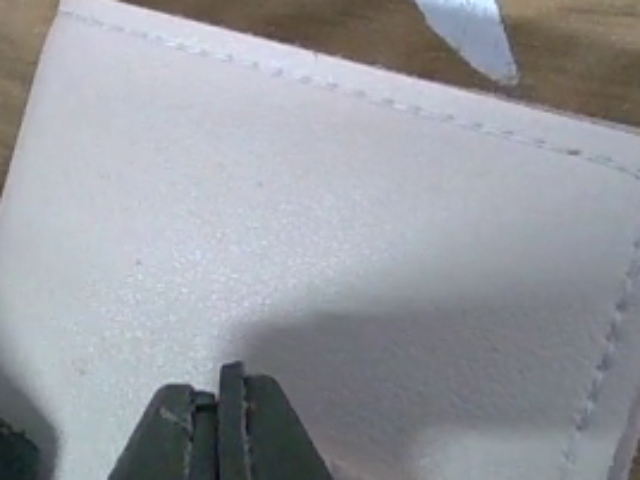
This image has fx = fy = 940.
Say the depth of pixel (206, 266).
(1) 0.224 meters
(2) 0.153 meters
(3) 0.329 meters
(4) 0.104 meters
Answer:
4
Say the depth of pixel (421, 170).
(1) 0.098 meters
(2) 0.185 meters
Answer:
1
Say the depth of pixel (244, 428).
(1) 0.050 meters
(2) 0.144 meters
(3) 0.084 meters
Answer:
3
